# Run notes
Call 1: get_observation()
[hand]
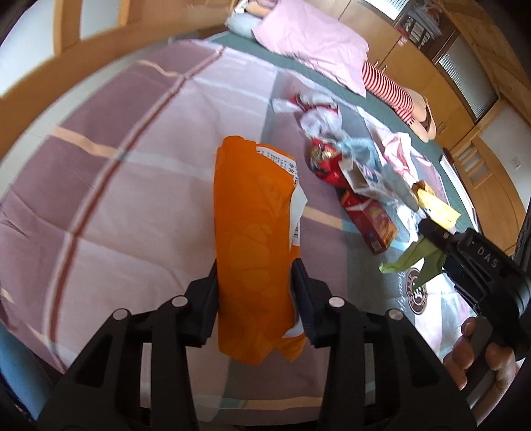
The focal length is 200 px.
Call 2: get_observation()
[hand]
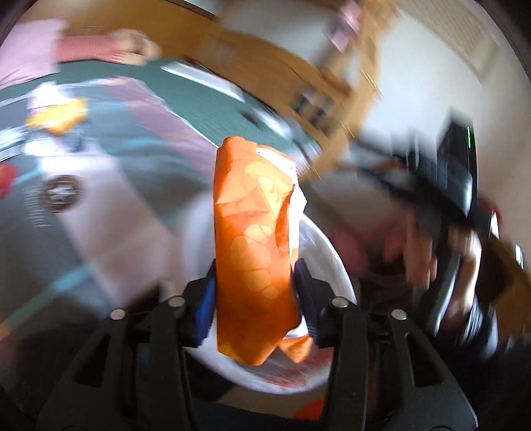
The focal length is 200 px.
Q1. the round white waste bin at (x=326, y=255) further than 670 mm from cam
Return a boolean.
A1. false

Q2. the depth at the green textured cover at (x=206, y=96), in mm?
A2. 810

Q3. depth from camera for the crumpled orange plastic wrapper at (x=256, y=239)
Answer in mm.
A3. 105

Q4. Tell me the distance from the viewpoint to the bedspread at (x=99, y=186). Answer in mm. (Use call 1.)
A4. 151

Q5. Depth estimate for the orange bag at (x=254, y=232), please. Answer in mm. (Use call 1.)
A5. 100

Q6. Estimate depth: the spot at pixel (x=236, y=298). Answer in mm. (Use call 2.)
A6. 97

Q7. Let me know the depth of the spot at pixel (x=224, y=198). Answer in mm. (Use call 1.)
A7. 106

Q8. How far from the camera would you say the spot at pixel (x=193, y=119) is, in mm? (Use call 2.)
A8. 574

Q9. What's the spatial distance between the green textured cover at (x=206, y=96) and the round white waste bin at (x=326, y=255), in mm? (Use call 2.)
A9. 851

